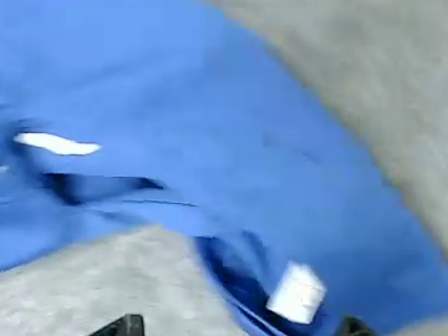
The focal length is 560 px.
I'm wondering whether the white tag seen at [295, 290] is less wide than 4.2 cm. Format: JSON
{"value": true}
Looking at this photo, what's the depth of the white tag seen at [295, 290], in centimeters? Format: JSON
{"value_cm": 26.4}
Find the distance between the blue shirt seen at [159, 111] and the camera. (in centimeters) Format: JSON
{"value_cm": 26.4}
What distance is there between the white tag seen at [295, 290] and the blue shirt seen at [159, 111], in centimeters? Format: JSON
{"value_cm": 10.5}
